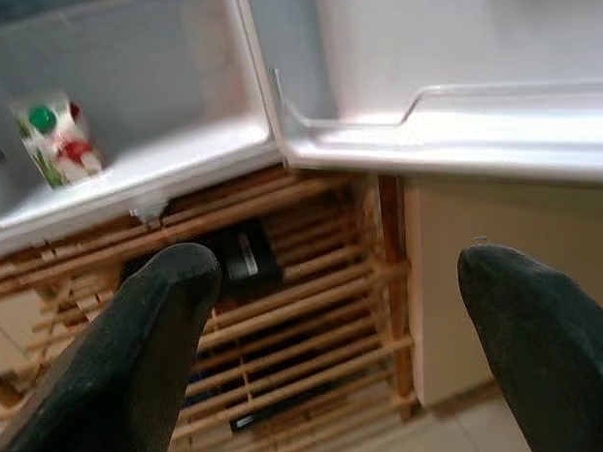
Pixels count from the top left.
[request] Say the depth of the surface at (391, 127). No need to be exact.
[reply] I'd say 36cm.
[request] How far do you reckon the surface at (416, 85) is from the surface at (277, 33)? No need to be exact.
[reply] roughly 12cm
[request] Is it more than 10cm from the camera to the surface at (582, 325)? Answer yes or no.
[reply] no
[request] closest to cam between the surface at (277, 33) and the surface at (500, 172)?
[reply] The surface at (500, 172) sits closer.
